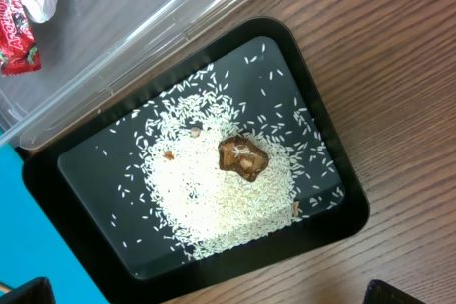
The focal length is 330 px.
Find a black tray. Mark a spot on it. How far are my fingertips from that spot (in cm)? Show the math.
Where the fingertips would meet: at (206, 297), depth ~ 9.5 cm
Black tray: at (133, 293), depth ~ 35.7 cm
Forward = object depth - fingertip depth = 35.7 - 9.5 = 26.2 cm
Right of the fingertips ~ -8.1 cm
Down from the fingertips ~ 9.3 cm
Total distance = sqrt(forward**2 + right**2 + down**2) = sqrt(26.2**2 + (-8.1)**2 + 9.3**2) = 29.0 cm
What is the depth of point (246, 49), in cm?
26.5
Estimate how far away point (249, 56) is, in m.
0.27
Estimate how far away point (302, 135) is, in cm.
28.0
